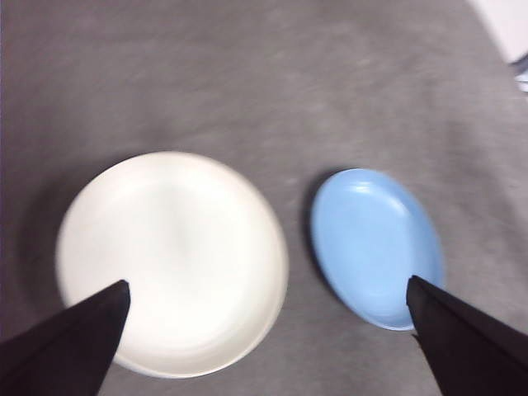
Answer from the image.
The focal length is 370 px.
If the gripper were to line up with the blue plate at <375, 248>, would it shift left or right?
right
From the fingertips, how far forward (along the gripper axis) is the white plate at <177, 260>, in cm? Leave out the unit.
21.0
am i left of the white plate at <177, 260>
No.
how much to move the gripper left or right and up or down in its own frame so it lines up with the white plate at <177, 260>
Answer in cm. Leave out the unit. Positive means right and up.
(-8.9, -11.0)
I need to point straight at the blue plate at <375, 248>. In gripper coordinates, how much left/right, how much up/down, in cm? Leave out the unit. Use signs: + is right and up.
(13.3, -15.5)
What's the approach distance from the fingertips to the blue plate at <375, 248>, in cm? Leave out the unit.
31.8
